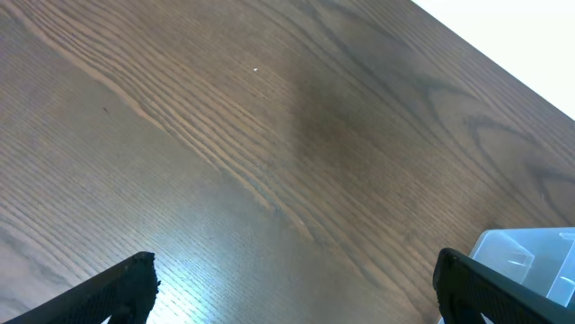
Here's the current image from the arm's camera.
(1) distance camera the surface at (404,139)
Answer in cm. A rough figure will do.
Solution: 39 cm
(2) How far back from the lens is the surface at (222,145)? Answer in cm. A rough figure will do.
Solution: 35 cm
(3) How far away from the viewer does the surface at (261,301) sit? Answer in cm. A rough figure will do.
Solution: 33 cm
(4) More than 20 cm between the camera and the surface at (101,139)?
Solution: yes
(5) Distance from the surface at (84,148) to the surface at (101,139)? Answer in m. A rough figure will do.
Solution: 0.02 m
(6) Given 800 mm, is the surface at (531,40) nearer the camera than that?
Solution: yes
